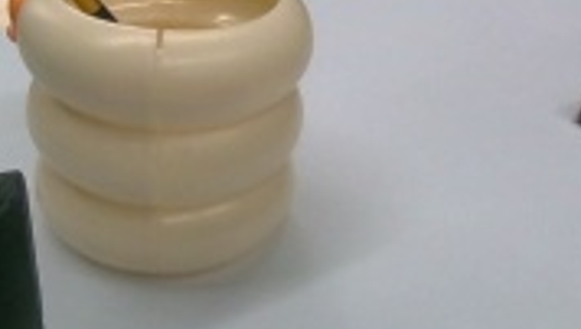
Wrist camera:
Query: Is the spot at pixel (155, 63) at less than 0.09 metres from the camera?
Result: No
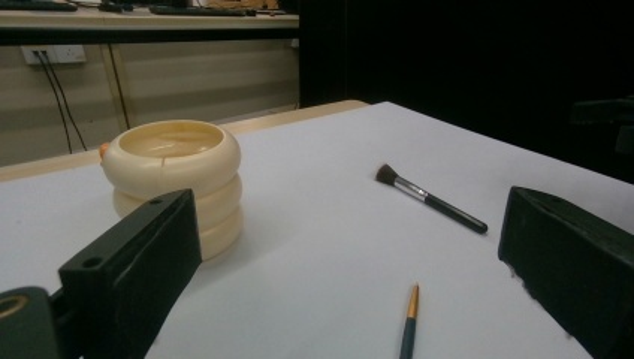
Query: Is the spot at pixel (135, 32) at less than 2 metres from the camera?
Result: Yes
